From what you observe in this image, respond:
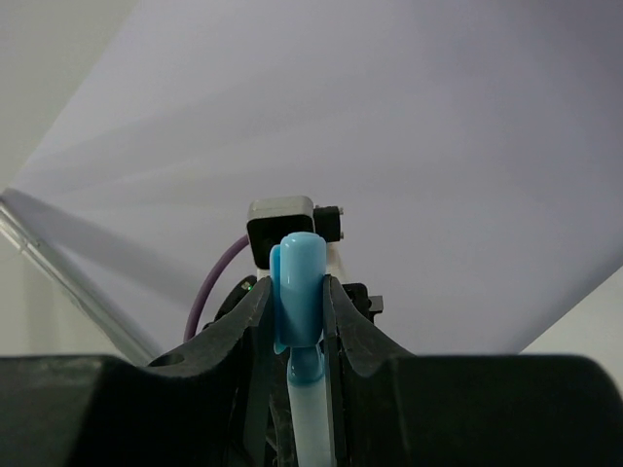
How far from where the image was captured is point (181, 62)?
680 mm

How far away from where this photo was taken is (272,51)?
653 mm

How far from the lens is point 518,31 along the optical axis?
589mm

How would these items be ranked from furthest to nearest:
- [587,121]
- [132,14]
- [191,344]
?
1. [132,14]
2. [587,121]
3. [191,344]

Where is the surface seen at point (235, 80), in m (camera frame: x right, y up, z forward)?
(-0.137, 0.273, 0.671)

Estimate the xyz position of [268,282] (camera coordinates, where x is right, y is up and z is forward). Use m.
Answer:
(-0.016, -0.016, 0.137)

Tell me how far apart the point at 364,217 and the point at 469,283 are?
8.50 inches

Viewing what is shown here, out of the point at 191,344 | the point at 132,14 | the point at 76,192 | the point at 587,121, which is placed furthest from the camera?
the point at 76,192

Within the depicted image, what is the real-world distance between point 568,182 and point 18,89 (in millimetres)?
1004

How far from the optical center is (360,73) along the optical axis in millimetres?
639

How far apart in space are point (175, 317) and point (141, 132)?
0.359 metres

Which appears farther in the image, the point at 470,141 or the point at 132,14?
the point at 132,14

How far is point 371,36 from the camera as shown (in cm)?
62.7

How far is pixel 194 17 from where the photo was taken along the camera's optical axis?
664 millimetres

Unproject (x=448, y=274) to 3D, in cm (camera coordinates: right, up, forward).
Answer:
(23.6, -6.7, 67.2)

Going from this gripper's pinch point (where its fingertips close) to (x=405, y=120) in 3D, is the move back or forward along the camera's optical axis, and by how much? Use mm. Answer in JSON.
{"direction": "forward", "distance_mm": 492}

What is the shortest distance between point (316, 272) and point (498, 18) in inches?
25.28

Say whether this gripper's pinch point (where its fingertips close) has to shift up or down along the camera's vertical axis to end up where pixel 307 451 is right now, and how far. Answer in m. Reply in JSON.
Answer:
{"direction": "down", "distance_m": 0.069}

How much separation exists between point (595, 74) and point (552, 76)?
0.060m

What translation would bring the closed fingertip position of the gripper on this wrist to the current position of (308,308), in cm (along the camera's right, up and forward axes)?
(0.3, -0.7, -1.3)

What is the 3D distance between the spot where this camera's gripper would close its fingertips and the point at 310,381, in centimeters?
3.8

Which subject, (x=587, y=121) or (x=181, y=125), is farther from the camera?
(x=181, y=125)

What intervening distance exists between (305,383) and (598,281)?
2.201ft

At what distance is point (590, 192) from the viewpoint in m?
0.609

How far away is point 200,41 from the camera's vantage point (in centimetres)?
67.0

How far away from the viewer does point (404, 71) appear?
2.061 ft
